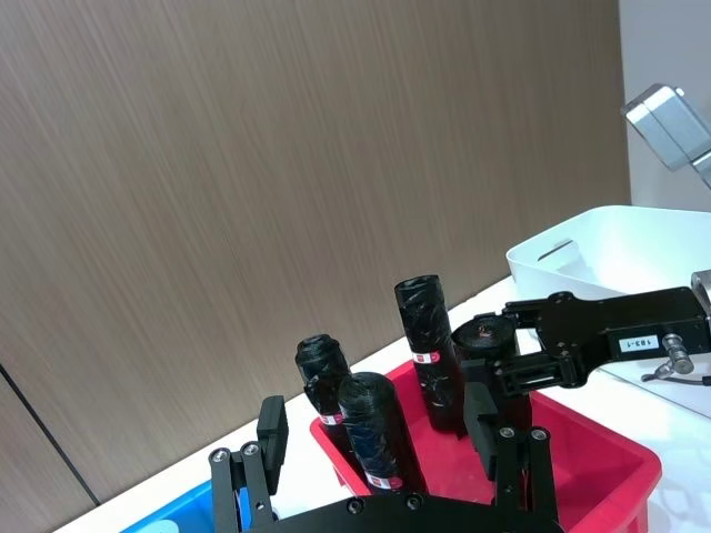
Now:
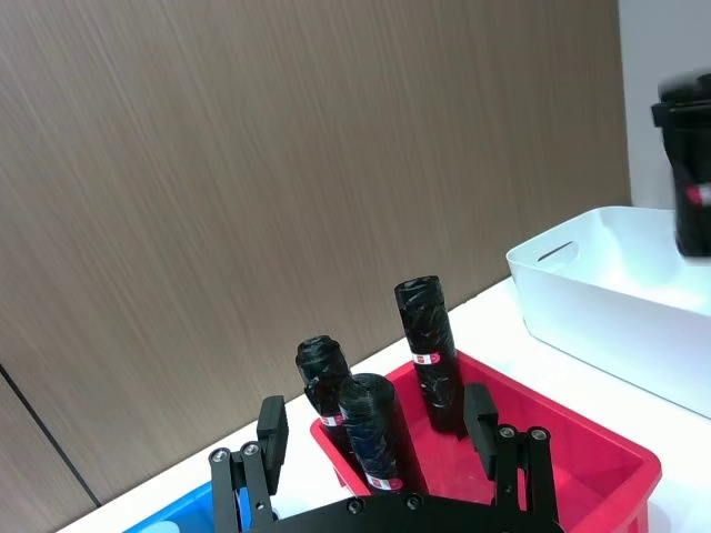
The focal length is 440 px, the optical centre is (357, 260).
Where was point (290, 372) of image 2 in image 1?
[290, 371]
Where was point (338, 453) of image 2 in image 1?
[337, 452]
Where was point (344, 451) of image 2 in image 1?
[344, 450]
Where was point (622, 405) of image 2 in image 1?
[622, 404]
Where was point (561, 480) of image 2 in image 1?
[561, 479]
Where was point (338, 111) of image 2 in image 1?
[337, 110]
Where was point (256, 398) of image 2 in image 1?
[255, 397]
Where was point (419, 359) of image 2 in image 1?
[419, 358]
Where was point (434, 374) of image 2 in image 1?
[434, 373]
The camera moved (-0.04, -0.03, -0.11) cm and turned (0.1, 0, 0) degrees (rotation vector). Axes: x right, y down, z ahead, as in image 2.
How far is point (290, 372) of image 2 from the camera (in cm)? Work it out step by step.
In image 1: (290, 371)
Lens distortion: small
Corrected for the turn = (290, 371) rotated by (-0.1, 0, 0) degrees = (290, 372)
Disparity in x = 290 − 290 = 0 px, too small to triangulate
Depth by eye ≈ 59.7 cm
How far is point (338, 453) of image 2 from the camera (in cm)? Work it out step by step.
In image 1: (337, 452)
Lens distortion: small
Corrected for the turn = (337, 452) rotated by (-0.1, 0, 0) degrees = (337, 453)
Disparity in x = 337 − 338 = -1 px, too small to triangulate
Depth by eye ≈ 38.3 cm
